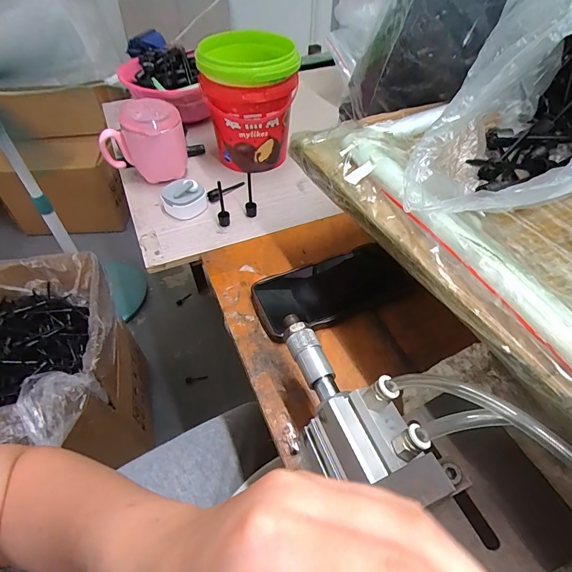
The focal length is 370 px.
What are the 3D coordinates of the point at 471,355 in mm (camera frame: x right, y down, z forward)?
(147, 55, 293)

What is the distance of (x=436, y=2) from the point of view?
0.385 m

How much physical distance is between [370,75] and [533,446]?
1.381ft

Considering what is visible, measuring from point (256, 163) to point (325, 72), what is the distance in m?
0.425

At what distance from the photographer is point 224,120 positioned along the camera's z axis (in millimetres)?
504

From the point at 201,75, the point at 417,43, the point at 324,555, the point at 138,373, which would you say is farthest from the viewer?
the point at 138,373

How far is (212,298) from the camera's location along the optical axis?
51.72 inches

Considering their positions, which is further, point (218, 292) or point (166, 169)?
point (166, 169)

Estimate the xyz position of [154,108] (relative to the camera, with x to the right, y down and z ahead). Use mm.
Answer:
(-176, -237, 492)

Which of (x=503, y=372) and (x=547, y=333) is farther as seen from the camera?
(x=503, y=372)

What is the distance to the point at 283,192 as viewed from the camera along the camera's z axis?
21.06 inches

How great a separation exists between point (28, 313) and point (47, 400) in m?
0.317

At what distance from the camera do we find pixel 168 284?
1.359 metres

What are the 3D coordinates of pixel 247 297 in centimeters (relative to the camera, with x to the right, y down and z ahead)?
(-4.3, 1.2, 40.4)

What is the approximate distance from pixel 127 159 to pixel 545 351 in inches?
21.26

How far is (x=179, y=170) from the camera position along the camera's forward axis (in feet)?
1.709

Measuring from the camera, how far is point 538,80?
0.313 metres

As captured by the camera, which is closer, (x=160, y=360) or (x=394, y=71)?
(x=394, y=71)

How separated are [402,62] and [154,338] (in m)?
1.112

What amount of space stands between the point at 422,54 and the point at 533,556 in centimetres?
43.4

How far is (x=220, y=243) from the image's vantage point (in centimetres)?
46.7

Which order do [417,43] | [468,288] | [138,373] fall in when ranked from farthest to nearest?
[138,373]
[417,43]
[468,288]

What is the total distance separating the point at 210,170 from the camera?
23.06 inches
